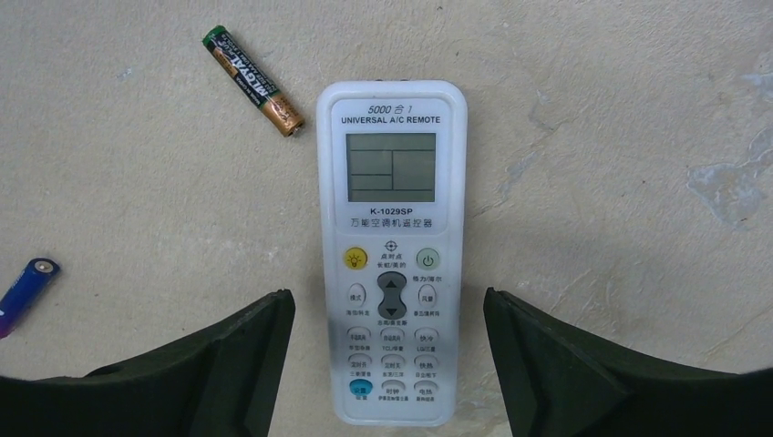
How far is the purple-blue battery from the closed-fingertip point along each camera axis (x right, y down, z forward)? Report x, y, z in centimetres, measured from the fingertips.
[-14.4, -0.7, 1.4]
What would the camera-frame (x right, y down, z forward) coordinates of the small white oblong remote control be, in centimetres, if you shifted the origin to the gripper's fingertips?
[0.1, -5.8, -2.2]
